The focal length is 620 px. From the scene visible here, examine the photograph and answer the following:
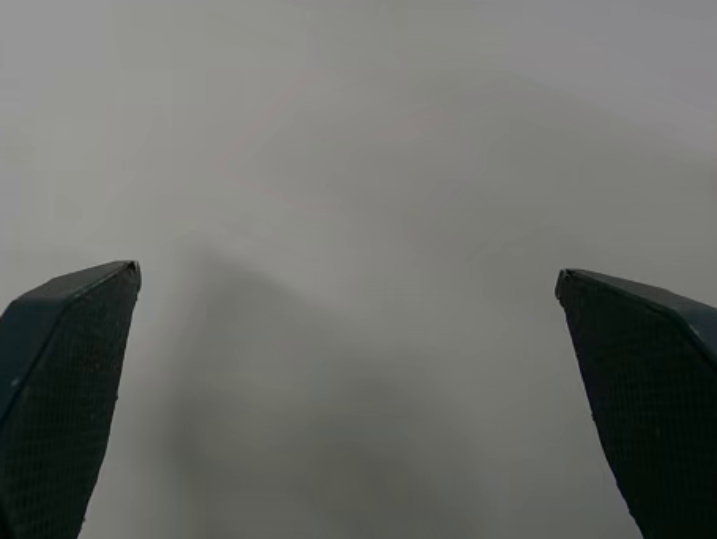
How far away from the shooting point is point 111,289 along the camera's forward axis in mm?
85

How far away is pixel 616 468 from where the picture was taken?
0.283ft

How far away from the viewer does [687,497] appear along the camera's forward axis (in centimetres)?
7.2

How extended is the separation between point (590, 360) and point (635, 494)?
0.020m

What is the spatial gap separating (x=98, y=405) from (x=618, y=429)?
69mm

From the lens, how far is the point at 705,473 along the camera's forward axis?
6.9cm

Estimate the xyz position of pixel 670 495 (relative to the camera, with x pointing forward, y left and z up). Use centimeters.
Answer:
(7.4, -3.5, -2.6)

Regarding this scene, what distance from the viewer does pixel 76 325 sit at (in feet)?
0.238

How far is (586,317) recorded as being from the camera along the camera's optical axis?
3.81 inches

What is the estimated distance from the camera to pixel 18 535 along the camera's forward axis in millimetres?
59

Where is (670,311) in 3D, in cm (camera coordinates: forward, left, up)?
(7.7, -3.7, -0.5)

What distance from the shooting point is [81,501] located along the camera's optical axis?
74 mm

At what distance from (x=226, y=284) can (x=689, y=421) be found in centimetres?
8.4

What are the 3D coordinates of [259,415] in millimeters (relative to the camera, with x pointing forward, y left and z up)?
(108, 17, -25)

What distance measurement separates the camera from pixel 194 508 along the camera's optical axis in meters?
0.094

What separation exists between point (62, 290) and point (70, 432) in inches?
0.68
